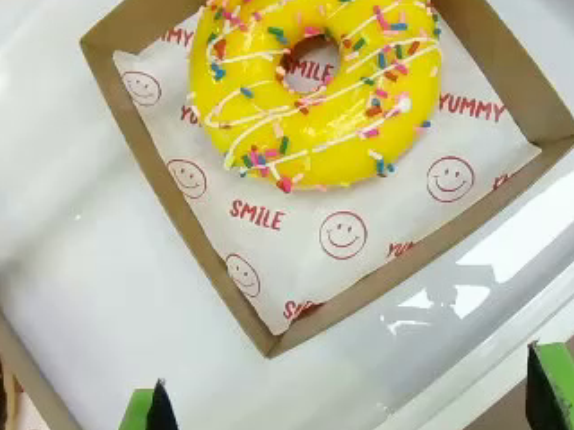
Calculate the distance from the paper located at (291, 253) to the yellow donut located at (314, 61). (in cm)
7.3 cm
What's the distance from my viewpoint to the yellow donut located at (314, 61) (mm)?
242 mm
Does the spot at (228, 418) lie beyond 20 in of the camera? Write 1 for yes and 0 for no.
0
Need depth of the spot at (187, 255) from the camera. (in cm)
25.3 cm
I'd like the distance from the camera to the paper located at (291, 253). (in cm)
24.5 cm
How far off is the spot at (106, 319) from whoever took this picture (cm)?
25.8 cm
